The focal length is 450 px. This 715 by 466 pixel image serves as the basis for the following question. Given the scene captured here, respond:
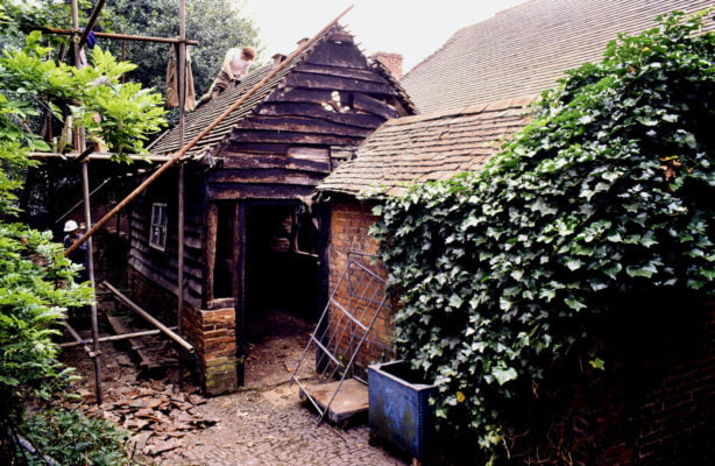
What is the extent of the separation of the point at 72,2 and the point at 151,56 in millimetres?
10489

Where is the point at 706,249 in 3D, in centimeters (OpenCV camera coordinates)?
(254, 12, 327)

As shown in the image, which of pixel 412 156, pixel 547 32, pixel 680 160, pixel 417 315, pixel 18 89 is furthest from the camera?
pixel 547 32

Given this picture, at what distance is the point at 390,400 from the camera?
4.94 m

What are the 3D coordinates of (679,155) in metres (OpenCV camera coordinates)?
(2.50, -0.60, 3.48)

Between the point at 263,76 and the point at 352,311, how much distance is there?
5.69m

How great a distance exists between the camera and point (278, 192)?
7.62 m

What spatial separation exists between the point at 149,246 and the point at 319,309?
445 cm

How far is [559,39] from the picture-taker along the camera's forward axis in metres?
11.9

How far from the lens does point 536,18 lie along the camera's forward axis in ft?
47.4

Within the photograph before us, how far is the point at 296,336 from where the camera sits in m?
9.70

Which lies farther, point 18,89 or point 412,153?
point 412,153

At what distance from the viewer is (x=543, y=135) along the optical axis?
4.24 m

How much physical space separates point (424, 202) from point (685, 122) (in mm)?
2456

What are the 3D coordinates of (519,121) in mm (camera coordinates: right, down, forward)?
(1997, -1367, 5523)

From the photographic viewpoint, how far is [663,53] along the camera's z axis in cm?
366

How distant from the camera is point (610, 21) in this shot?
10828 millimetres

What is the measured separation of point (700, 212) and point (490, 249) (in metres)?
1.61

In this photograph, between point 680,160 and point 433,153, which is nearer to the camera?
point 680,160

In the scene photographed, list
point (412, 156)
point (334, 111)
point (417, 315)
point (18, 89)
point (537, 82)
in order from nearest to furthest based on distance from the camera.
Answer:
point (18, 89) → point (417, 315) → point (412, 156) → point (334, 111) → point (537, 82)

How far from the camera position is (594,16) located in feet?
38.4

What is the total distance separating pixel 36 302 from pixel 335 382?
4.51 meters

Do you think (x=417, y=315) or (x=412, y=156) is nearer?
(x=417, y=315)
